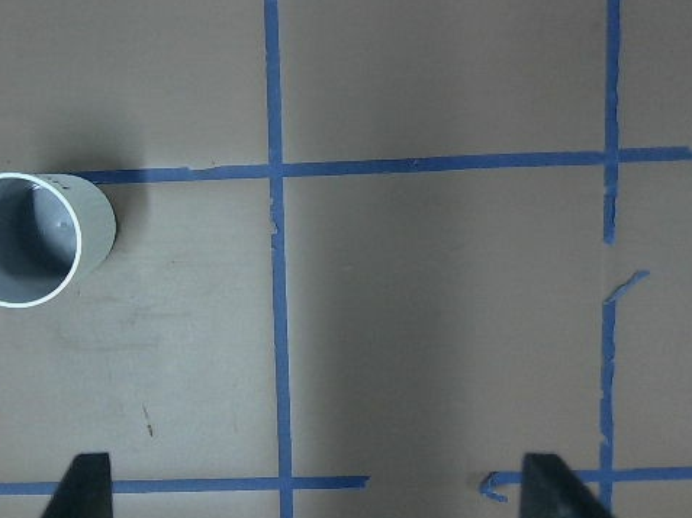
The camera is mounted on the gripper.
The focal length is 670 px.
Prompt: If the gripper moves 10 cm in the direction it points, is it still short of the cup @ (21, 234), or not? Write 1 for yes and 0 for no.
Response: 1

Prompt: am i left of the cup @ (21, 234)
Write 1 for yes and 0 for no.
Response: 0

